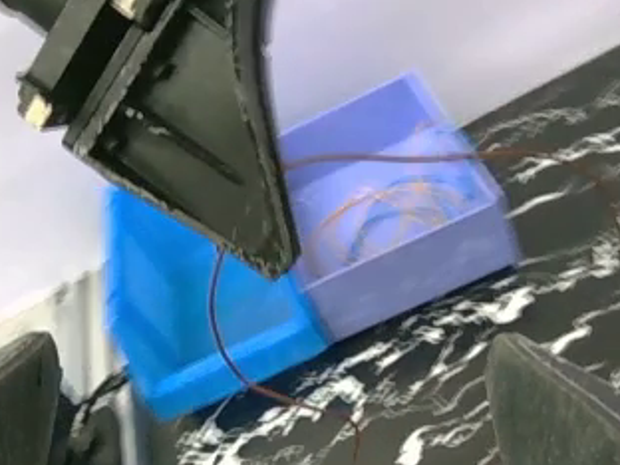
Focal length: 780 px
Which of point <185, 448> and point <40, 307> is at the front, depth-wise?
point <185, 448>

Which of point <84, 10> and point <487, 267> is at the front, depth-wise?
point <84, 10>

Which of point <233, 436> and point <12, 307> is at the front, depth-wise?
point <233, 436>

